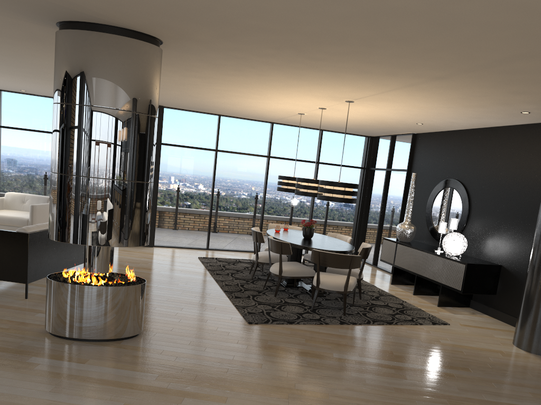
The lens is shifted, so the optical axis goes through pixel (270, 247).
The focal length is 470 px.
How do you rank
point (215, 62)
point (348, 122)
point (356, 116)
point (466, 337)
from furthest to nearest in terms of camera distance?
point (348, 122)
point (356, 116)
point (466, 337)
point (215, 62)

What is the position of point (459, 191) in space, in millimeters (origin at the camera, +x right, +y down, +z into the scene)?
(3045, -893, 7497)

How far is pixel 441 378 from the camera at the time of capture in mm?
4286

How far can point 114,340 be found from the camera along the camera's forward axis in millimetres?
4324

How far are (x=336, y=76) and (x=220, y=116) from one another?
485 centimetres

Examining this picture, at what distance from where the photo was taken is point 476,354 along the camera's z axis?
505 cm

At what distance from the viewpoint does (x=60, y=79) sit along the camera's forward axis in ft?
12.8

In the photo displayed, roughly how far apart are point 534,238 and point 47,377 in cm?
516

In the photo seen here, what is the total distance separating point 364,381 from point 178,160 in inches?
254

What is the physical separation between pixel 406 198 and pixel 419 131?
1295 mm

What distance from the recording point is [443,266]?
271 inches

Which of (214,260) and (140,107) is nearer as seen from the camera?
(140,107)

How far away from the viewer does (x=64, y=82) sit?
390cm

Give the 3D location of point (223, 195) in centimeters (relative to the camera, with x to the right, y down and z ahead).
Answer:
(-97, -106, 957)

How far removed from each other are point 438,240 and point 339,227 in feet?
9.30

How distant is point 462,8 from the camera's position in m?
2.67

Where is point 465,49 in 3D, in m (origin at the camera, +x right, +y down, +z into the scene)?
(1.43, -1.45, 3.42)

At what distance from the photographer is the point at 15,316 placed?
4.68 m

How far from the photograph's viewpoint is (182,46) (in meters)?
4.25

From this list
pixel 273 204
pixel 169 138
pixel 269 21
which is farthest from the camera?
pixel 273 204

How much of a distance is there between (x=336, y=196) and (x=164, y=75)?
265 centimetres

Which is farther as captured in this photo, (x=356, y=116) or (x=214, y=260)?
(x=214, y=260)
